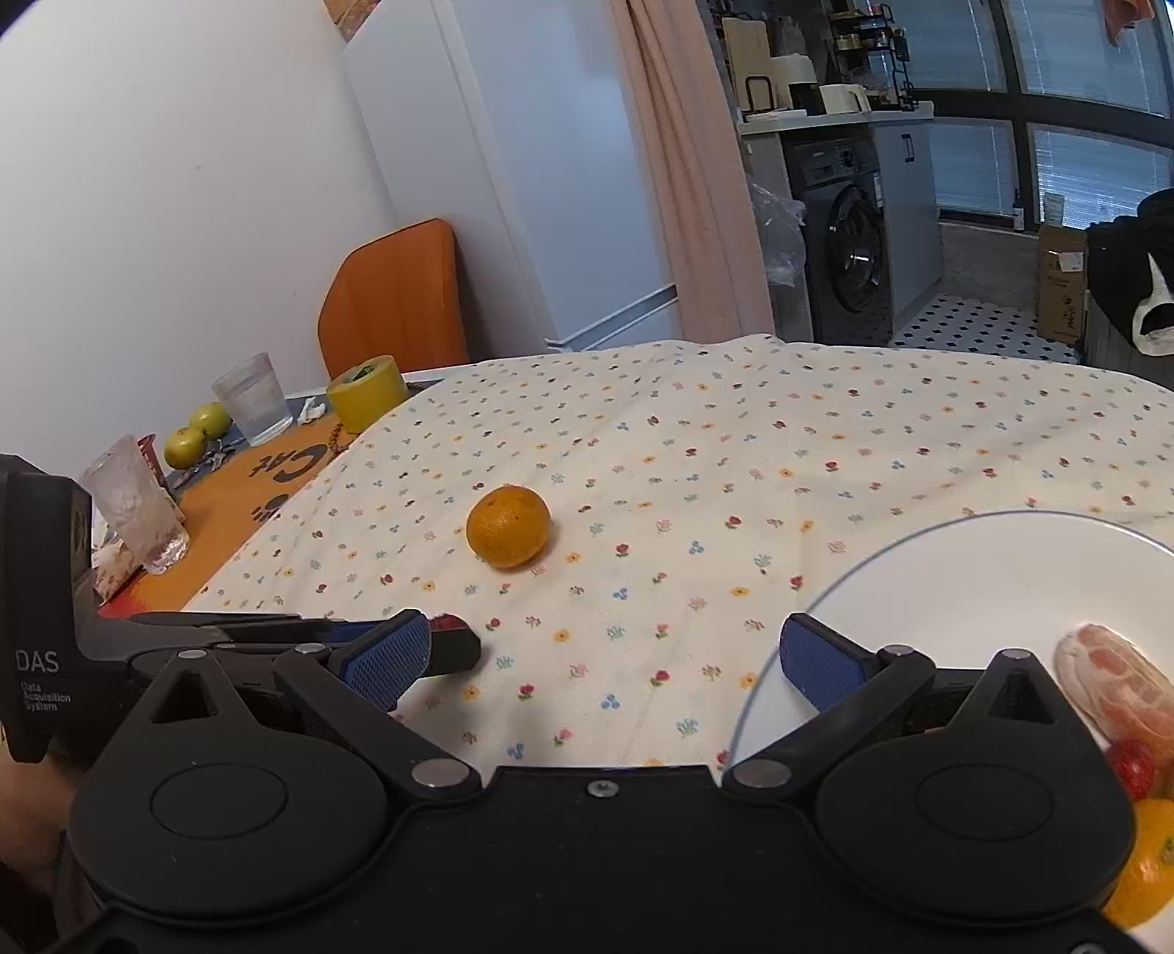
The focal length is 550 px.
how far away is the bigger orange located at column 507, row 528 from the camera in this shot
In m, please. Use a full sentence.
Looking through the camera, the bigger orange located at column 507, row 528 is about 0.267 m away.
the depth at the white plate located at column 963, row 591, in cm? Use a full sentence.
Seen from the camera, the white plate located at column 963, row 591 lies at a depth of 16.5 cm.
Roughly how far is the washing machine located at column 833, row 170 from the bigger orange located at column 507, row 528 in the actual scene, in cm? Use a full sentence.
The actual distance between the washing machine located at column 833, row 170 and the bigger orange located at column 507, row 528 is close to 164.7 cm.
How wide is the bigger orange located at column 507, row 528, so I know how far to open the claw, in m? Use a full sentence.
Edge to edge, the bigger orange located at column 507, row 528 spans 0.044 m.
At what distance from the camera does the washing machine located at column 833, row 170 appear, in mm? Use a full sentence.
The z-distance from the camera to the washing machine located at column 833, row 170 is 1361 mm.
